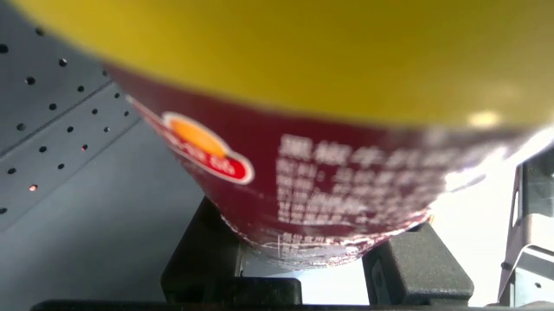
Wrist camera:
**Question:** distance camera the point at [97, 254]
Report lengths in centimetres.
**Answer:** Approximately 22 centimetres

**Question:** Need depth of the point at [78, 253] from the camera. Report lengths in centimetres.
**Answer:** Approximately 22 centimetres

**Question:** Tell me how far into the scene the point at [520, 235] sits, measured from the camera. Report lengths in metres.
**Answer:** Approximately 0.38 metres

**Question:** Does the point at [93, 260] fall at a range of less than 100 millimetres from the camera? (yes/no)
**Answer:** No

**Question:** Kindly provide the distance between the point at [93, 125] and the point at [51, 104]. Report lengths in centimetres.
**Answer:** Approximately 4 centimetres

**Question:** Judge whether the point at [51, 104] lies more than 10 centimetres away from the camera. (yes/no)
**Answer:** Yes

